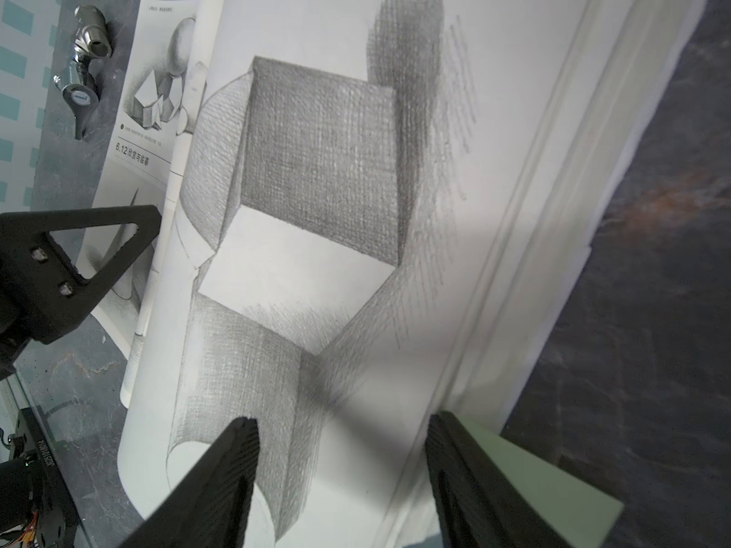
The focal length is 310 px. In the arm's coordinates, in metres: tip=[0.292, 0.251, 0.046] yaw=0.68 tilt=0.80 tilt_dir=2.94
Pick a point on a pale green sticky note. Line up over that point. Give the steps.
Pale green sticky note: pixel (581, 512)
Spot straight below the gripper: (378, 418)
Offset right in the picture ≈ 0.060 m
Offset up in the picture ≈ -0.016 m
Picture right, in the arm's axes = (cos(yaw), sin(yaw)) = (cos(0.68), sin(0.68)) = (0.778, 0.629)
Picture up, in the arm's axes = (-sin(yaw), cos(yaw)) = (-0.629, 0.778)
Move = offset right × picture right + offset up × picture up = 0.060 × (0.778, 0.629) + (-0.016) × (-0.629, 0.778) = (0.057, 0.025) m
Goal = tip + move = (0.292, 0.251) + (0.057, 0.025) = (0.349, 0.276) m
Length of the move = √(0.057² + 0.025²) = 0.062 m
Lined up before moving (within 0.02 m)? 0.062 ≥ 0.02, so no
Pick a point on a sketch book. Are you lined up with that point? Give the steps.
Sketch book: pixel (414, 141)
Spot straight below the gripper: (378, 418)
Offset right in the picture ≈ 0.022 m
Offset up in the picture ≈ 0.089 m
Picture right, in the arm's axes = (cos(yaw), sin(yaw)) = (cos(0.68), sin(0.68)) = (0.778, 0.629)
Picture up, in the arm's axes = (-sin(yaw), cos(yaw)) = (-0.629, 0.778)
Move = offset right × picture right + offset up × picture up = 0.022 × (0.778, 0.629) + 0.089 × (-0.629, 0.778) = (-0.039, 0.083) m
Goal = tip + move = (0.292, 0.251) + (-0.039, 0.083) = (0.253, 0.334) m
Length of the move = √((-0.039)² + 0.083²) = 0.092 m
Lined up (within 0.02 m)? 0.092 ≥ 0.02, so no
